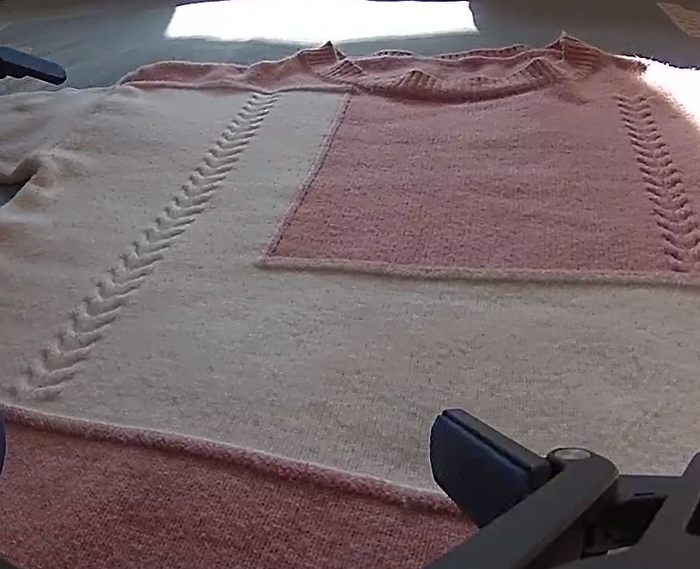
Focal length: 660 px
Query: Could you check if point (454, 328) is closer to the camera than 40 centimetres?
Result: Yes.
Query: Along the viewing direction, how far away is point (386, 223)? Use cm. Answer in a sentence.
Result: Point (386, 223) lies at roughly 28.9 centimetres from the camera.
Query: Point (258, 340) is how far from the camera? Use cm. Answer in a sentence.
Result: Point (258, 340) sits 22.8 centimetres from the camera.
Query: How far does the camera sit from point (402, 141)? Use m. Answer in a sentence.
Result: Along the camera's viewing axis, point (402, 141) is 0.363 metres out.
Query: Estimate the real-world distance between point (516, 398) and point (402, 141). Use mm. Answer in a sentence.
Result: In the real scene, point (516, 398) and point (402, 141) are separated by 199 millimetres, point to point.
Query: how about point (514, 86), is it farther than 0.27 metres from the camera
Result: Yes.
